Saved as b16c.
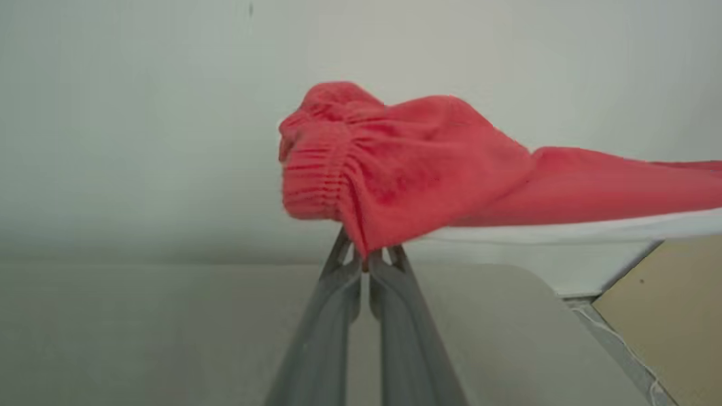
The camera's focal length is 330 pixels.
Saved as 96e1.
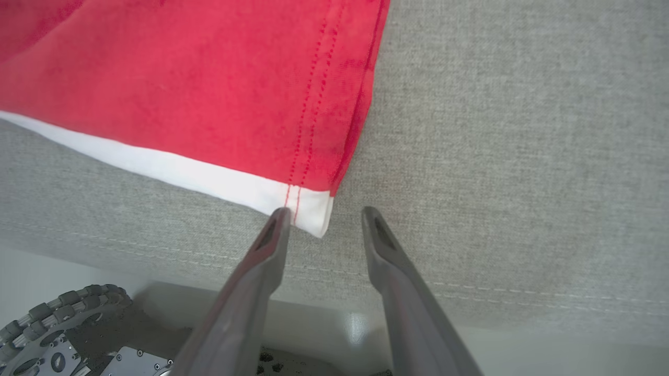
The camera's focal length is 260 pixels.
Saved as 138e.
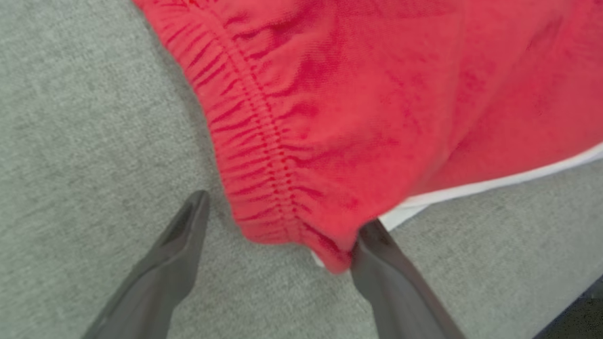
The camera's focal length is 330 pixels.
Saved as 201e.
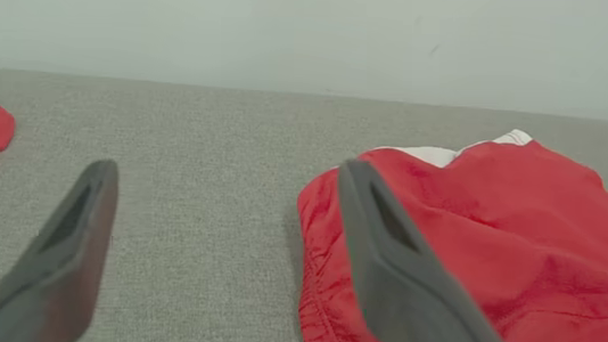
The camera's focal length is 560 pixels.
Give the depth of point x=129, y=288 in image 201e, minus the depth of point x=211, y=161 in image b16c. -12.6 cm
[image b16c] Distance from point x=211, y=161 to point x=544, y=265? 79.3 cm
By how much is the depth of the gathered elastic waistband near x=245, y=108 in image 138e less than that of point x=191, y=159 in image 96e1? 2.2 cm
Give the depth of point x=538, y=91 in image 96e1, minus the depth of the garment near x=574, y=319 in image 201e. -21.4 cm
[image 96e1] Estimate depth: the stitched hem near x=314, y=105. 9.9 cm
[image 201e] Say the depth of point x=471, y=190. 36.8 cm
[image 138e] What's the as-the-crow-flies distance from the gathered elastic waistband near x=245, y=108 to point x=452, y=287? 9.1 cm
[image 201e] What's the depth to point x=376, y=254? 8.6 cm
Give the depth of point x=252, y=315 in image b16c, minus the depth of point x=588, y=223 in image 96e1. 25.6 cm
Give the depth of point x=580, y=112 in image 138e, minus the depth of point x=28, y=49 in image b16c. -14.0 cm
